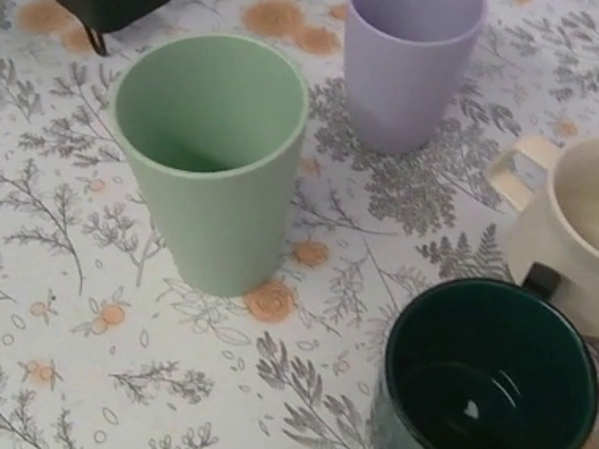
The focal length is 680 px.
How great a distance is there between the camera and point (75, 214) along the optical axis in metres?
0.418

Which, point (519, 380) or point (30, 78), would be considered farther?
point (30, 78)

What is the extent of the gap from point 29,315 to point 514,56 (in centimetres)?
38.3

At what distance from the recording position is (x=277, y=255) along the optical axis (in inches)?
15.24

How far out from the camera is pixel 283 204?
33.0cm

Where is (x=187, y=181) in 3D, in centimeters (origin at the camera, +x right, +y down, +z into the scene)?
(-4.6, -1.7, 27.7)

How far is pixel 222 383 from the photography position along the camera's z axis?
0.360 metres

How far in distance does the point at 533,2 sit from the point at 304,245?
299 millimetres

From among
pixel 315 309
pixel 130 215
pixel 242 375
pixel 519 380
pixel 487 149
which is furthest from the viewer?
pixel 487 149

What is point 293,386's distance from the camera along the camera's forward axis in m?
0.360

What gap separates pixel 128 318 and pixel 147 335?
1.6 centimetres

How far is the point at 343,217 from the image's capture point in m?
0.423

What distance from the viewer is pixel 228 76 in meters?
0.338

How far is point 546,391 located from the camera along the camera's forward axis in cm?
31.6

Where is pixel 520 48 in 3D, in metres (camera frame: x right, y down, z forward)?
(0.168, -0.133, 0.516)

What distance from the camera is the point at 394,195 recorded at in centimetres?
43.4

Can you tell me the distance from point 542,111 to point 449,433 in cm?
25.0

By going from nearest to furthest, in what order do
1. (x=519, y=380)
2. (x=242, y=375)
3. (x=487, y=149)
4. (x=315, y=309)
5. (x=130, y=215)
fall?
(x=519, y=380), (x=242, y=375), (x=315, y=309), (x=130, y=215), (x=487, y=149)

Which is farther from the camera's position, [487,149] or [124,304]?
[487,149]

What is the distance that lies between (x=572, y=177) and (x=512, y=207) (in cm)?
4.0

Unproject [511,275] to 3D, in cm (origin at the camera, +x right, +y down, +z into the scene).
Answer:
(12.6, 3.1, 40.3)

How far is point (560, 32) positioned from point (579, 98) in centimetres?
7.2

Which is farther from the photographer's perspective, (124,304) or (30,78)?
(30,78)
